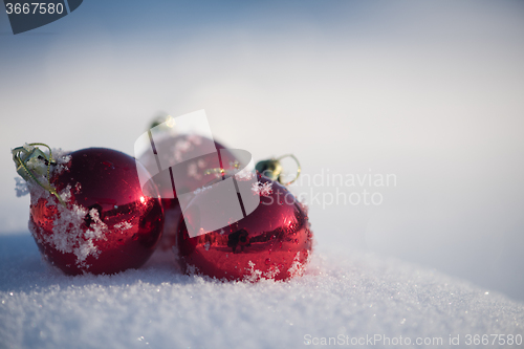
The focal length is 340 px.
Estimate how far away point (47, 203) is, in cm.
14.7
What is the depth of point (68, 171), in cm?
14.9
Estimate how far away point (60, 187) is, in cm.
14.7
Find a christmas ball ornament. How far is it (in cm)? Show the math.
Pixel: (89, 209)
Edge pixels: (13, 150), (149, 256)
Span in pixels = sqrt((149 - 13)^2 + (256 - 150)^2) = 172 px
Real span ≈ 7.6 cm
Depth = focal length * real span / span in pixels = 340 * 7.6 / 172 = 15.0 cm
